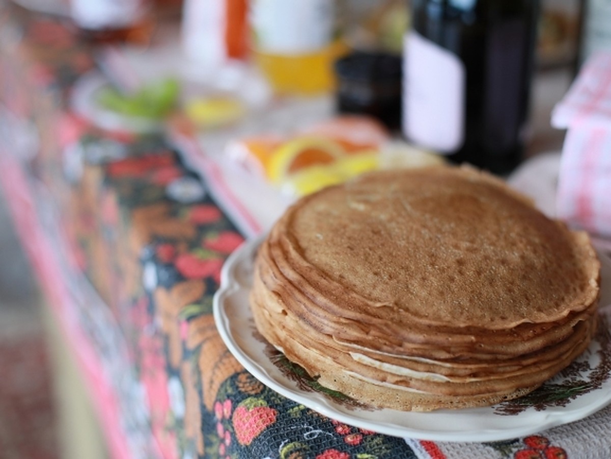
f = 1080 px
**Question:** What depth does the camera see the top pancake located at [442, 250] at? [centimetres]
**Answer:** 69

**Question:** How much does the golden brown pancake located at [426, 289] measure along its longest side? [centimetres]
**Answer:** 21

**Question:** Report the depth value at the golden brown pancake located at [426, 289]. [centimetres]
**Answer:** 67

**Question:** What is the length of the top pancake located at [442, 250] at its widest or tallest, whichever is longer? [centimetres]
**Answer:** 21

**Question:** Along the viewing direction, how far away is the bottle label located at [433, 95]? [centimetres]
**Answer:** 94

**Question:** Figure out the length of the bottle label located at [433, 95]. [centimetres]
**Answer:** 11

